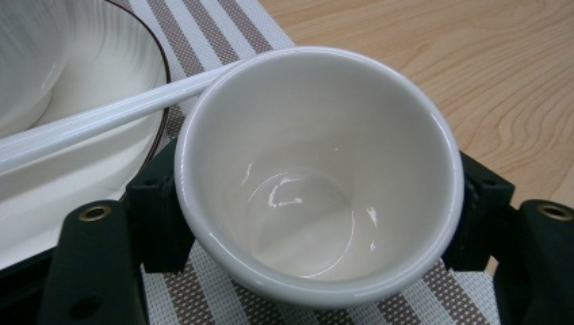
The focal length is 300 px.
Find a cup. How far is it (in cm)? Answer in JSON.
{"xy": [320, 178], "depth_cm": 11.1}
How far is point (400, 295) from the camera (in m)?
0.115
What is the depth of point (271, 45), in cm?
19.0
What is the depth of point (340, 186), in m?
0.109
